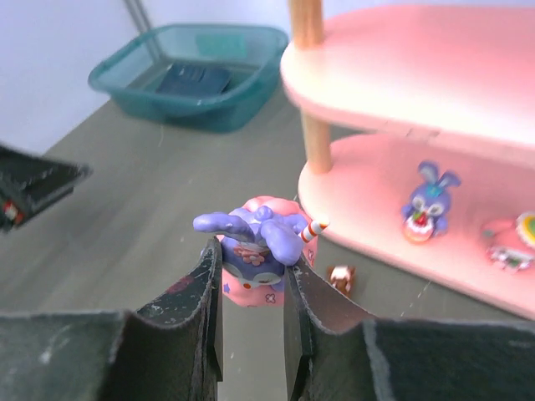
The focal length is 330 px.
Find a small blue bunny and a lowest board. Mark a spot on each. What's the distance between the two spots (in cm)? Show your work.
Small blue bunny: pixel (426, 209), depth ≈ 31.6 cm
Lowest board: pixel (359, 188), depth ≈ 39.8 cm
Difference across the image ≈ 4.9 cm
Depth difference = 39.8 - 31.6 = 8.2 cm
Distance = sqrt(difference across the image^2 + depth difference^2) = sqrt(4.9^2 + 8.2^2) = 9.6 cm
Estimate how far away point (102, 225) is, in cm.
47.9
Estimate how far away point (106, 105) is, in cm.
71.4
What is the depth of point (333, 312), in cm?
7.5
